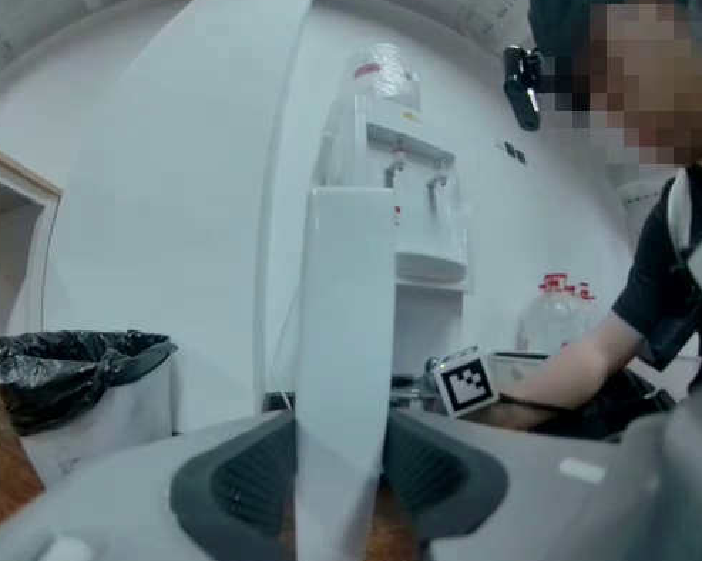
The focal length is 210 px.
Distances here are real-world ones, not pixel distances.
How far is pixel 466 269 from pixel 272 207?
0.547 metres

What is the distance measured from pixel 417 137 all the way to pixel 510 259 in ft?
2.607

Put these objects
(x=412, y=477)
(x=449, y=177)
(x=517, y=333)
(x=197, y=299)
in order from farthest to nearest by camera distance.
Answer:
(x=517, y=333)
(x=449, y=177)
(x=197, y=299)
(x=412, y=477)

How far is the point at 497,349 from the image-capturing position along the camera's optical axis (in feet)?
2.699

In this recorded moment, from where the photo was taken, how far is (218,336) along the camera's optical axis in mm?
313

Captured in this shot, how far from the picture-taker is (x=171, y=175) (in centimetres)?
32.4

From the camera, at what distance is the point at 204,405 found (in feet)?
0.922

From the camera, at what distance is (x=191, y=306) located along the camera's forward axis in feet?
1.000

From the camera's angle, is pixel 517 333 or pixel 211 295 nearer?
pixel 211 295

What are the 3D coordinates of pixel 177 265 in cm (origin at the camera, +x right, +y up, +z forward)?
(-30.0, 3.4, 30.7)

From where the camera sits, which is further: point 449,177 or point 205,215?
point 449,177

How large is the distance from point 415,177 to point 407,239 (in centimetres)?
16.1

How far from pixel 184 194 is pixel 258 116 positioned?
0.242m

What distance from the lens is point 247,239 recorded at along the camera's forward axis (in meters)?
0.356

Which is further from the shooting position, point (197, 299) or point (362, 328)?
point (197, 299)

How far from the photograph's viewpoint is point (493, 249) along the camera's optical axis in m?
0.897

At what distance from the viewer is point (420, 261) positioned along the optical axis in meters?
0.383

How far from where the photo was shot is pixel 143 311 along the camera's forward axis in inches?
10.69

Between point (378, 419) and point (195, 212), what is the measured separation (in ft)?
1.406

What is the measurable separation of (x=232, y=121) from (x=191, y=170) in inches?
5.81

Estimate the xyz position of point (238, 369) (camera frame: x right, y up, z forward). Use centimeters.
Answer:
(-19.1, -15.0, 31.5)

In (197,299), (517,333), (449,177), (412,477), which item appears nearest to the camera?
(412,477)

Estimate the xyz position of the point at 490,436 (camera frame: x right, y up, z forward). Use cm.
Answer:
(5.6, -5.8, 6.4)
